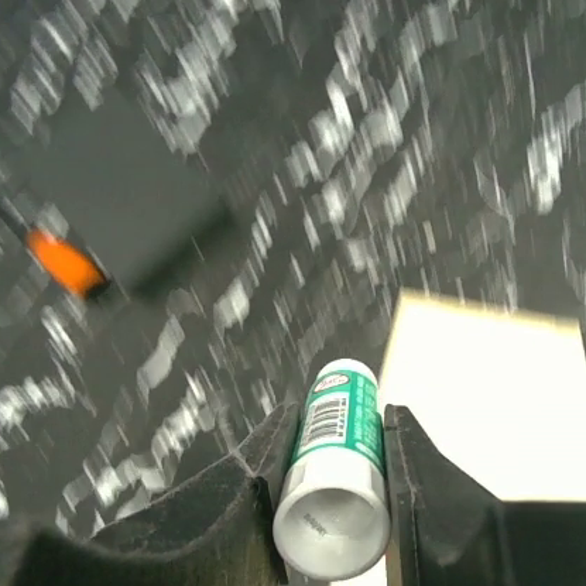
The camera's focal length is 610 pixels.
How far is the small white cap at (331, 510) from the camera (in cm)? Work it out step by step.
Real size ≈ 2.3 cm
Edges: (331, 449), (331, 581)
Size in the image = 581 - 449 = 132 px
Depth = focal length * real size / size in the image = 610 * 2.3 / 132 = 10.6 cm
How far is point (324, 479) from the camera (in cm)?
10.7
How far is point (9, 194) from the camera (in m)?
0.52
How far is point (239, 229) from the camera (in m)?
0.49
